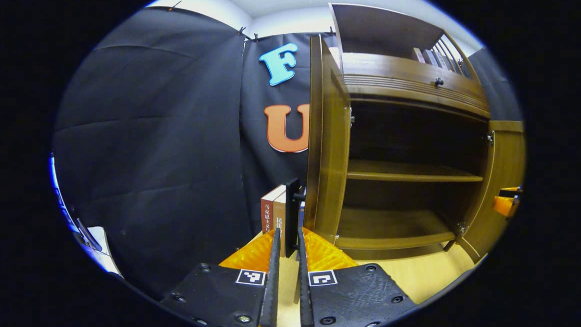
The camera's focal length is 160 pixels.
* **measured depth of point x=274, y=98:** 0.794m.
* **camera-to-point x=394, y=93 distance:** 0.282m.
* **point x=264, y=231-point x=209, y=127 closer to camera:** Point x=264, y=231.
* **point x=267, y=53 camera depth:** 0.745m.
